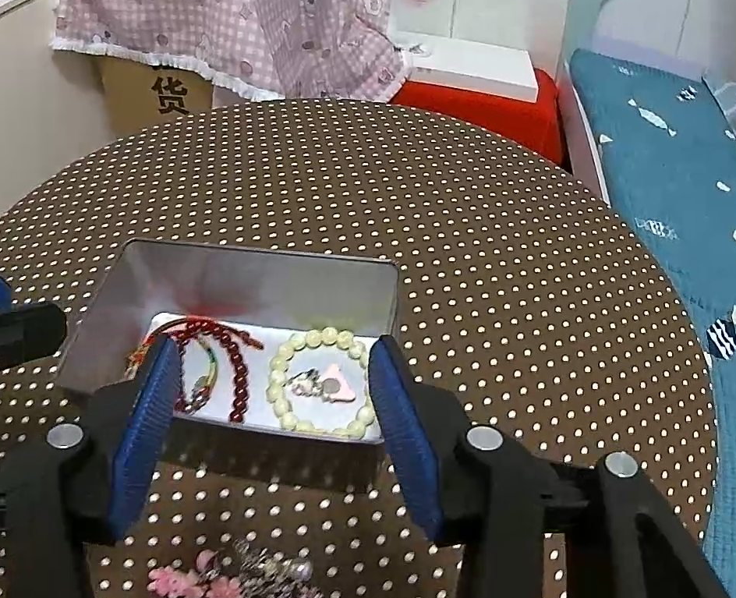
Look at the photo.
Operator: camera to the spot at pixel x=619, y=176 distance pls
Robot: 89.1 cm
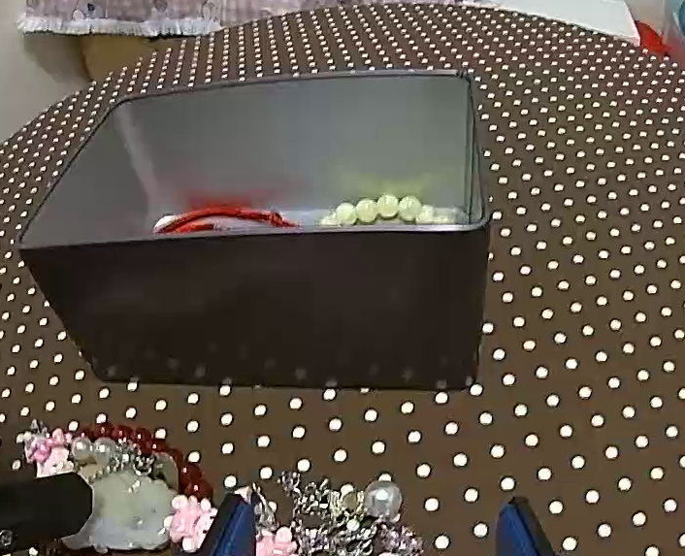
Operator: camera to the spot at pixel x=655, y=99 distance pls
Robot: 32.4 cm
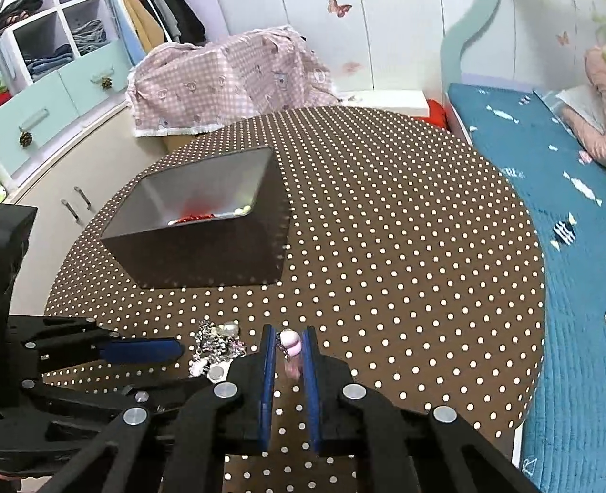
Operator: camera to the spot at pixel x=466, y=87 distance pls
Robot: 115.2 cm
